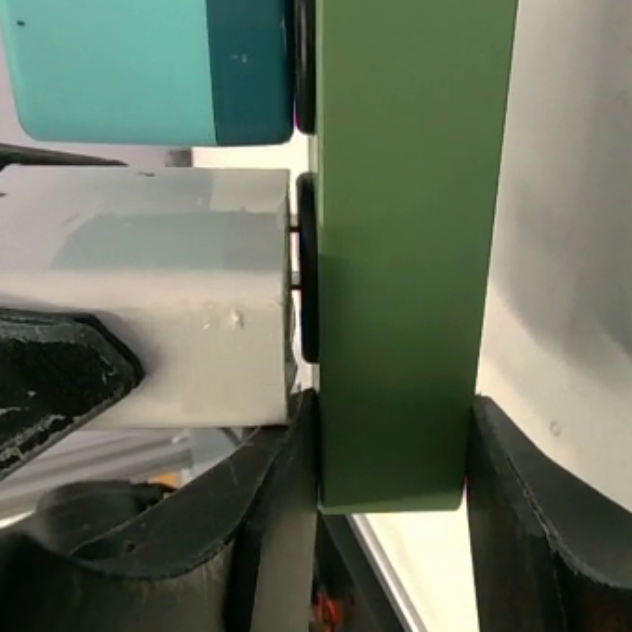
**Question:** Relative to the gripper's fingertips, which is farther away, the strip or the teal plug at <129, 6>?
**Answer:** teal plug

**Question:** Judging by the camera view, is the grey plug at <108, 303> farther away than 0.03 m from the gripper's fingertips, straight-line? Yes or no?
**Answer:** yes

